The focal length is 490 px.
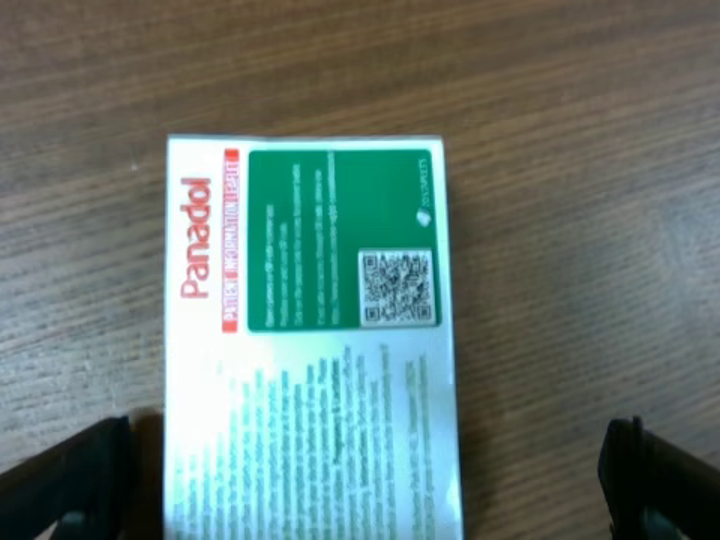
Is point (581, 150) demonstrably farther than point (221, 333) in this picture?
Yes

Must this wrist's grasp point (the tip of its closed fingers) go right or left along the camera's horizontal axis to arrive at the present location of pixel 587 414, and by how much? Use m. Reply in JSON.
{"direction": "right", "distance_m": 0.055}

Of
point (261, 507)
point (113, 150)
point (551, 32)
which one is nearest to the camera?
point (261, 507)

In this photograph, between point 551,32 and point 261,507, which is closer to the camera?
point 261,507

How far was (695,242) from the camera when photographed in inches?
5.07

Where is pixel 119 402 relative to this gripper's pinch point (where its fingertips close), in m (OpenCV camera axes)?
(-0.052, -0.006, 0.009)

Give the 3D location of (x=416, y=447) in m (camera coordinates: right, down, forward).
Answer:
(0.010, 0.031, 0.083)

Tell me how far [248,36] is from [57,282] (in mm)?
73

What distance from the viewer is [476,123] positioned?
0.126 m

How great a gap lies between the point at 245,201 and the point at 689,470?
3.26 inches

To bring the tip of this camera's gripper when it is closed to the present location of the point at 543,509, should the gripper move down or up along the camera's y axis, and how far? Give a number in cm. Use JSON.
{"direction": "down", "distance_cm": 2.2}

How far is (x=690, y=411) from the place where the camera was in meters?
0.121

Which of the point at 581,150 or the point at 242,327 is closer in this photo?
the point at 242,327

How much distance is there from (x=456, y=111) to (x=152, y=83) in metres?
0.075

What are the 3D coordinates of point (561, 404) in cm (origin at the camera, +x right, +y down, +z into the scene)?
(4.9, 3.3, 11.7)

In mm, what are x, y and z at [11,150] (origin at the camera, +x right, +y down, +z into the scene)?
(-78, -27, 110)

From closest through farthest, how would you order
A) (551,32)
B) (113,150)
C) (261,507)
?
(261,507)
(113,150)
(551,32)

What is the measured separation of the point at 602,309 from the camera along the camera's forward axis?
12.2 centimetres

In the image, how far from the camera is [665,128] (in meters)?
0.134

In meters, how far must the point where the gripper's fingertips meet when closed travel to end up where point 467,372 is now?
0.033

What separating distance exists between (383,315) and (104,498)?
0.193 feet

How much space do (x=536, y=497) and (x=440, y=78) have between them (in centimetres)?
10.6

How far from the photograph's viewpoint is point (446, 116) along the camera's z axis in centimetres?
12.5

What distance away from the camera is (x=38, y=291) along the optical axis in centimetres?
10.6

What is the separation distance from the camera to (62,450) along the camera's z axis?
3.04 inches

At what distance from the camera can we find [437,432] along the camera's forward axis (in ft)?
0.276

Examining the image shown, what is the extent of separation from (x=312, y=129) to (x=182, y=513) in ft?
0.283
